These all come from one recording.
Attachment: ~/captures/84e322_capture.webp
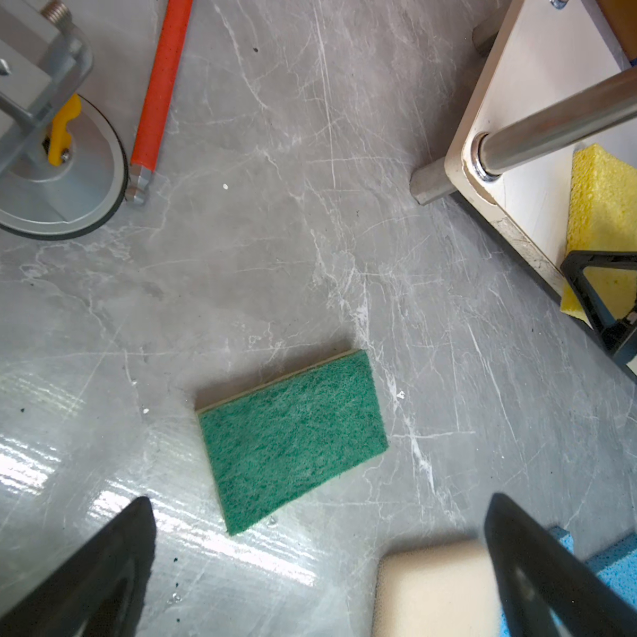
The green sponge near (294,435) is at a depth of 21.6 cm.
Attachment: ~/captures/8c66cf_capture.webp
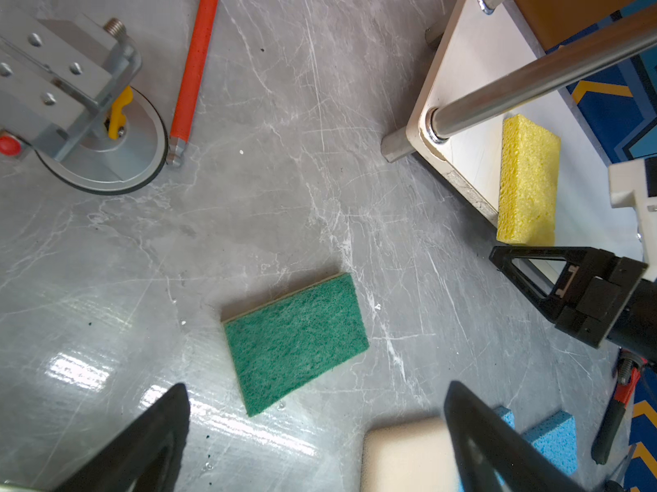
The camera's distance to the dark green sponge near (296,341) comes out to 21.9 cm.
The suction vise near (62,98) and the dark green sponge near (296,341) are 18.8 cm apart.
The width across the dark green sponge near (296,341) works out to 7.0 cm.
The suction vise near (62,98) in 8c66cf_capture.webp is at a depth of 11.1 cm.
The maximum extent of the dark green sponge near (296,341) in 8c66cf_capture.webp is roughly 11.2 cm.
